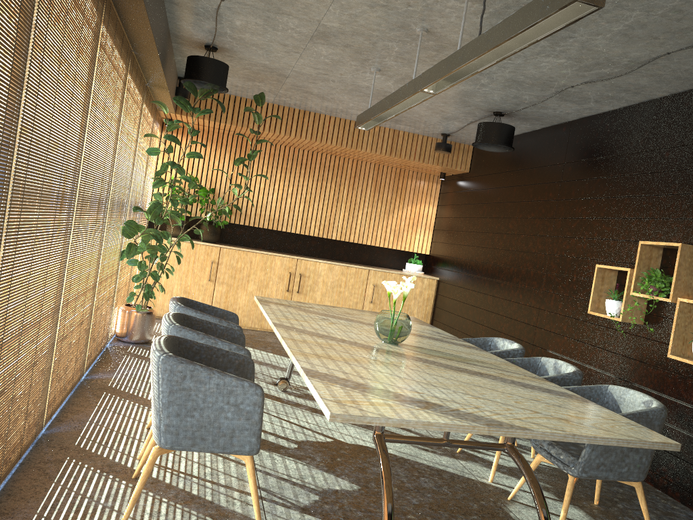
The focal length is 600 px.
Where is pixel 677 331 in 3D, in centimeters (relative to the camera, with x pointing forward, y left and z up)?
(486, -268, -58)

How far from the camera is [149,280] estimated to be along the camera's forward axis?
9213 mm

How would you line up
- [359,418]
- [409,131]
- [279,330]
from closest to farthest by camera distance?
[359,418]
[279,330]
[409,131]

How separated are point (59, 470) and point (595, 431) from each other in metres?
3.09

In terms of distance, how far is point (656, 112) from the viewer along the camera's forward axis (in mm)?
5764

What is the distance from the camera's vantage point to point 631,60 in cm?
494

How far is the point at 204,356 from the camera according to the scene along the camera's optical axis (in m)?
3.73

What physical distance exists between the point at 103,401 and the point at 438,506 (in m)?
2.90

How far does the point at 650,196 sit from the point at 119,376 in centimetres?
538

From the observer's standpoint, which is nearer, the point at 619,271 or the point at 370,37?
the point at 370,37

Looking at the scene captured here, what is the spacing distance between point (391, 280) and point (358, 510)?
6.49m

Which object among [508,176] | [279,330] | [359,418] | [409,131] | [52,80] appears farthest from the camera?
[409,131]

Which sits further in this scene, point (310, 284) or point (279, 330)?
point (310, 284)

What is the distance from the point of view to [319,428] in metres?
5.24

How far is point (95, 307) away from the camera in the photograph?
569 cm

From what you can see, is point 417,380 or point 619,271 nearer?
point 417,380

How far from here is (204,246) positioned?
9.36m

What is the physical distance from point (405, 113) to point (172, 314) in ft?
16.3

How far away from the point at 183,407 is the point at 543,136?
20.1 ft

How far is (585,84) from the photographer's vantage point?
5.73 m

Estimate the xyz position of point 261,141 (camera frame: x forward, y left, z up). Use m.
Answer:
(7.40, 1.05, 1.46)

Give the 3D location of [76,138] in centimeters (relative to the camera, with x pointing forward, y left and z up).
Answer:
(386, 173, 78)

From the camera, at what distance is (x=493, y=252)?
28.1 feet
